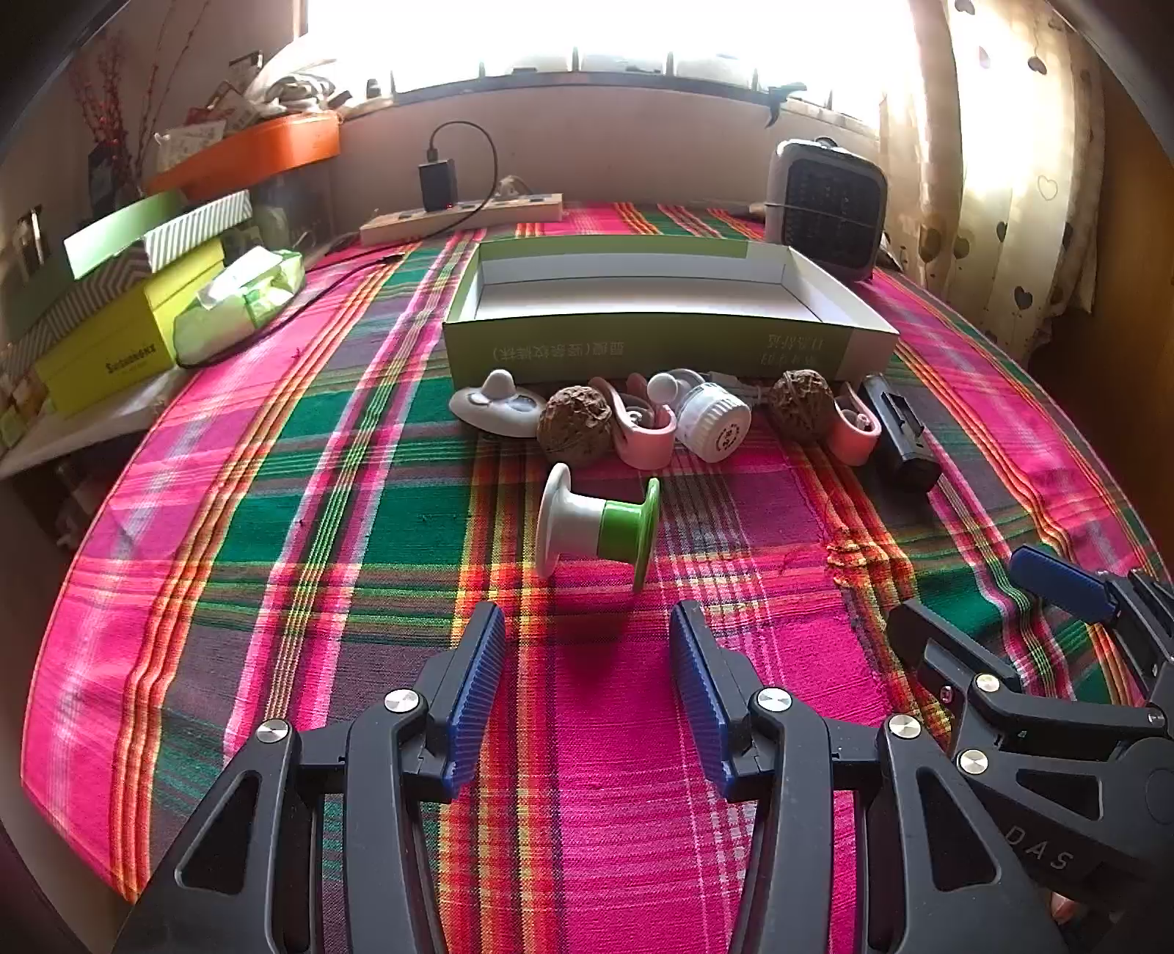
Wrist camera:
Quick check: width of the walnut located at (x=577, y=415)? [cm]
Around 2.6cm across.
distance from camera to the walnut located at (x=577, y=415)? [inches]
It's 6.1in away.
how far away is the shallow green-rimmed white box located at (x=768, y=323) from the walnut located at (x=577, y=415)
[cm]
11.0cm
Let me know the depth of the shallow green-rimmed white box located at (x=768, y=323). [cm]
Around 19.0cm.
